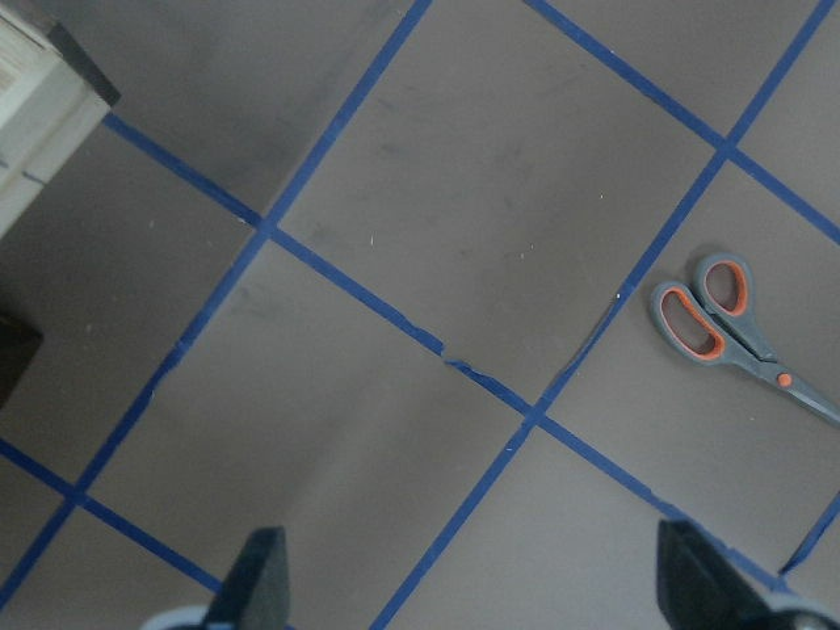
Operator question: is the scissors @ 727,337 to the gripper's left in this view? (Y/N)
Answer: N.
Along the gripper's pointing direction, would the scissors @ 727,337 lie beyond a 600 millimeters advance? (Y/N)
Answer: N.
